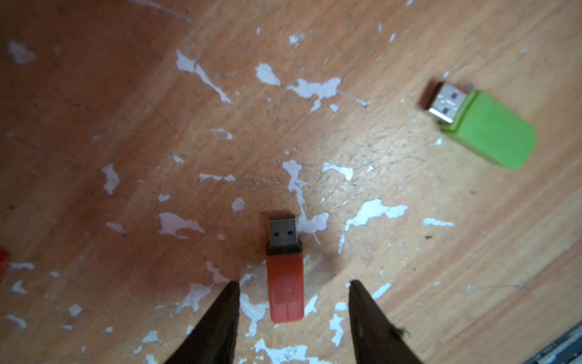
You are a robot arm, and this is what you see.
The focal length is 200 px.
- fingertip offset to the orange usb drive at (283, 247): 0 cm to the left; 2 cm up; 1 cm forward
